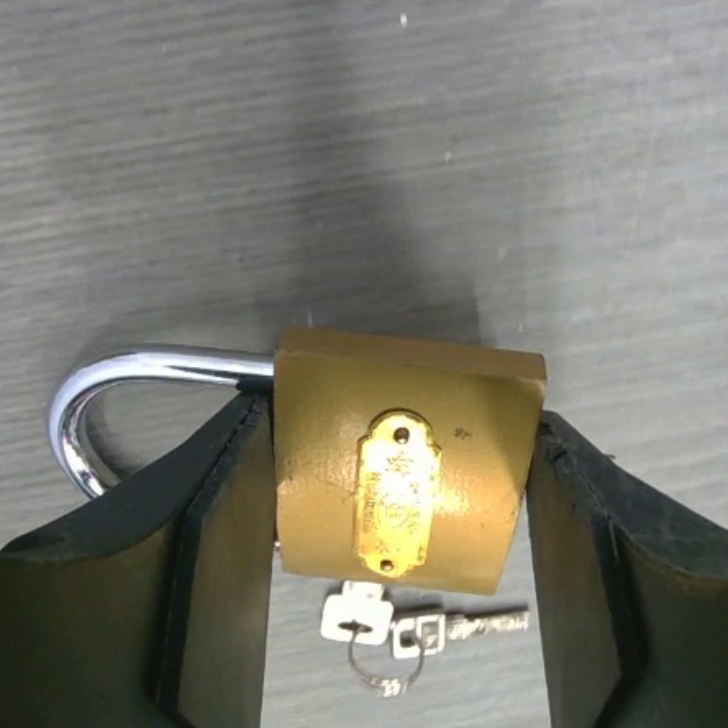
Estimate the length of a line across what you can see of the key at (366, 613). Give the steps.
Real size ≈ 1.9 cm
Edge pixels: (324, 609), (392, 616)
Apparent size = √((392 - 324)² + (616 - 609)²) = 68 px
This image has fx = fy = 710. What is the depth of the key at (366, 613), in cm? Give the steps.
Distance = focal length · real size / apparent size = 710 · 1.9 / 68 = 19.8 cm
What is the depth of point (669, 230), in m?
0.151
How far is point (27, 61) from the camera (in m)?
0.121
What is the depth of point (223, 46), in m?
0.124
